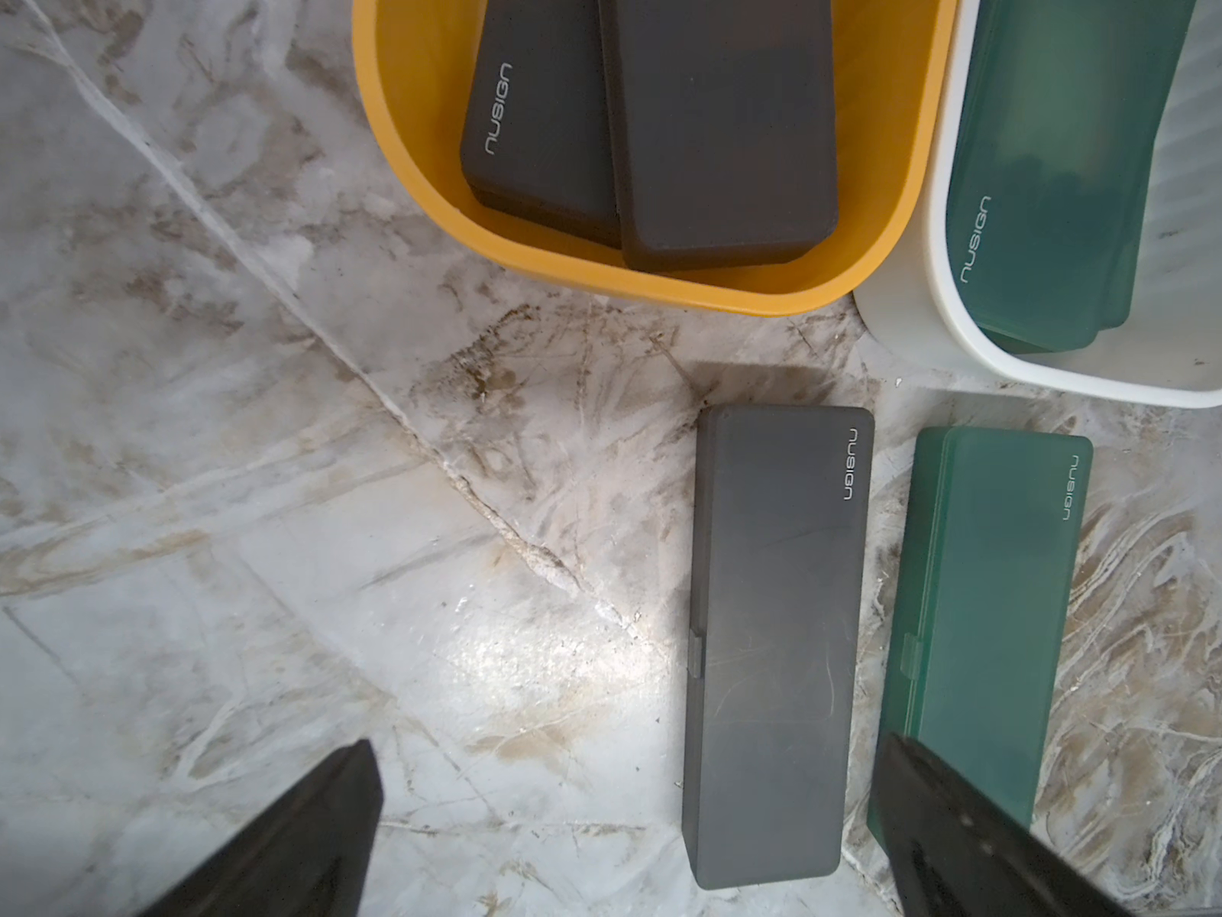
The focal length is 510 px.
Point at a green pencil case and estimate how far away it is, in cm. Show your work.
Location: (989, 549)
Edges: (895, 606), (1062, 633)
Size in the image = sqrt((1062 - 895)**2 + (633 - 606)**2) = 169 px
Physical size ~ 7.4 cm
Depth = focal length * physical size / size in the image = 510 * 7.4 / 169 = 22.3 cm
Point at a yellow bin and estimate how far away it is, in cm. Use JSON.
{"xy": [414, 36], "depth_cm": 14.6}
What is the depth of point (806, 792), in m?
0.221
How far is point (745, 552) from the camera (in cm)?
20.4
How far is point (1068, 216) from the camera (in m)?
0.177
